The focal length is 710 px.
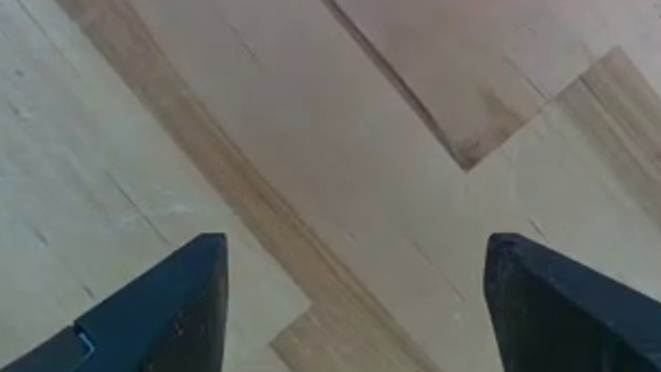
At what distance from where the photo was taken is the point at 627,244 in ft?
0.52

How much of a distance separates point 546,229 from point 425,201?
0.090 ft

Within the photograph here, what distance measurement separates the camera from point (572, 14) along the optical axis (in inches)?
6.06

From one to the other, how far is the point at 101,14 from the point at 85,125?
0.02 m

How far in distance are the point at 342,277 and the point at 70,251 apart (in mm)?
59

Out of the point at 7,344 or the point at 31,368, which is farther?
the point at 7,344

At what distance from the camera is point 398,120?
154 mm

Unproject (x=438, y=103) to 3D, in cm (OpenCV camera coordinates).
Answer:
(2.3, -1.8, 15.4)

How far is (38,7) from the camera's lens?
14.8 centimetres

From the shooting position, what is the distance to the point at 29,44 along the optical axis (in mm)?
148

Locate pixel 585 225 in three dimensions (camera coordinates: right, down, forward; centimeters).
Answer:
(5.6, 0.8, 15.7)

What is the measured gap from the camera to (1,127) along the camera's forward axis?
0.490 feet

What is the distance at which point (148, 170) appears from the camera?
0.498ft

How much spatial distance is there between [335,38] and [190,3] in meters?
0.03

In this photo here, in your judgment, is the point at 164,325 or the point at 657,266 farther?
the point at 657,266

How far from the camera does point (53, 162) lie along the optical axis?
0.494ft

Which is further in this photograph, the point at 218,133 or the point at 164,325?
the point at 218,133

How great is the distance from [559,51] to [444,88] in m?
0.03

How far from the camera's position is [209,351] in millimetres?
90

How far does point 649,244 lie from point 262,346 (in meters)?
0.09

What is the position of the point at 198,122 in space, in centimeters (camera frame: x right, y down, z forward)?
(-2.8, -1.4, 15.2)
